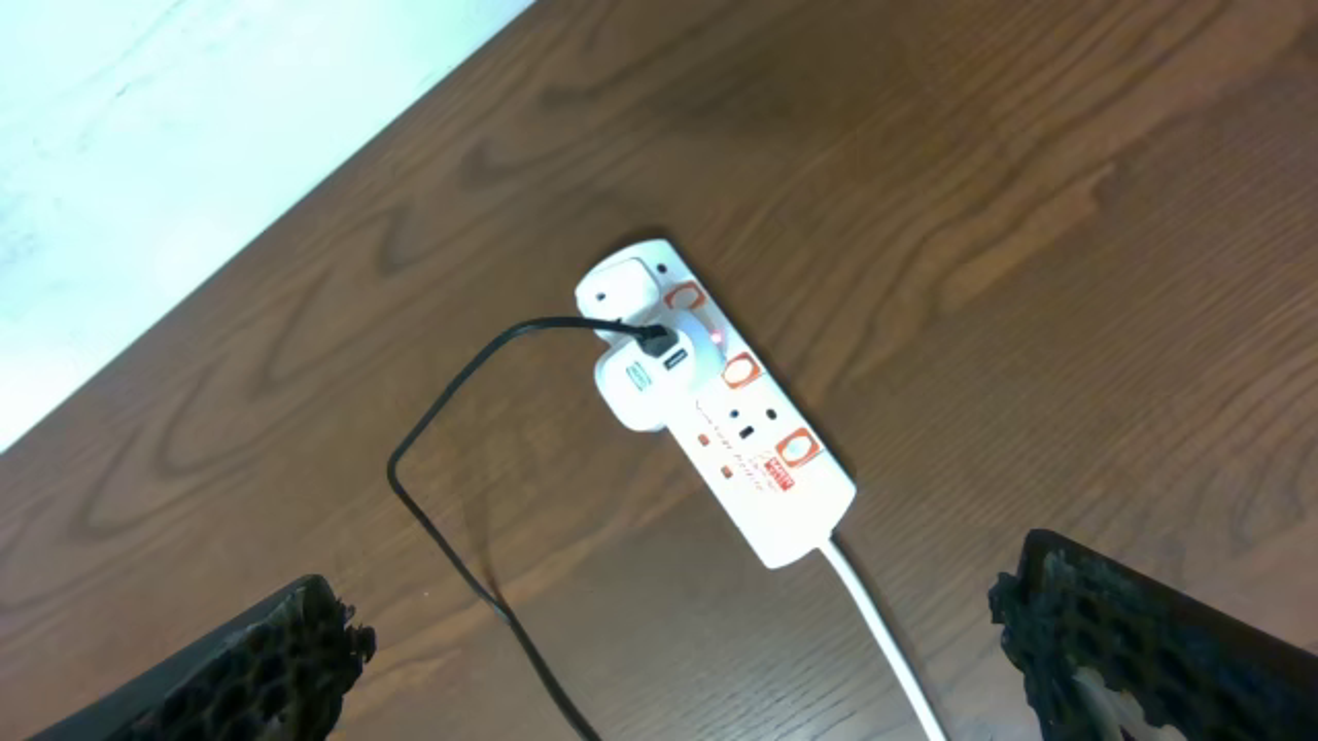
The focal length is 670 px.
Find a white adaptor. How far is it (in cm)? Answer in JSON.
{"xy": [688, 383], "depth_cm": 35.7}
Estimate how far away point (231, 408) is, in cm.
49.9
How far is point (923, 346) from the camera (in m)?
0.382
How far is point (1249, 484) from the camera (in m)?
0.333
